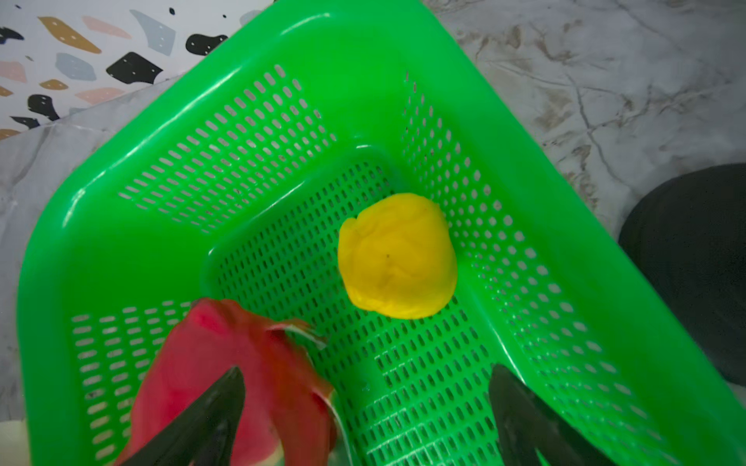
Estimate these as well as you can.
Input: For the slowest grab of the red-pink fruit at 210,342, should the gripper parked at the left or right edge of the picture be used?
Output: right
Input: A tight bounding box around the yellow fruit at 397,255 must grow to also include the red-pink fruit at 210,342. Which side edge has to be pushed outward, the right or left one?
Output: left
